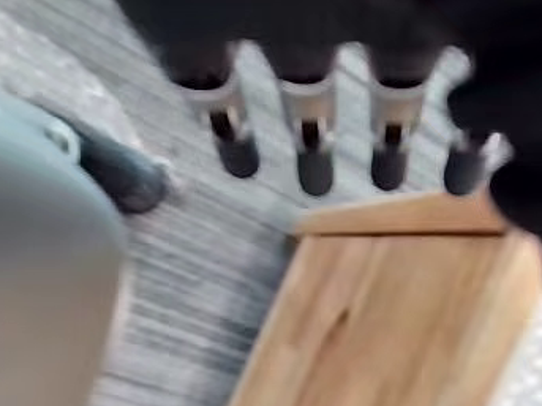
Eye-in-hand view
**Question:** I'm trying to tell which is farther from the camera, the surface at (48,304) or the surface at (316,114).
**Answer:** The surface at (316,114).

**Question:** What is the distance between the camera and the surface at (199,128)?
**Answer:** About 578 millimetres.

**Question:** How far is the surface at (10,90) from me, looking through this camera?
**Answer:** About 509 millimetres.

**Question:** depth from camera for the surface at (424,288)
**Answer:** About 299 millimetres.

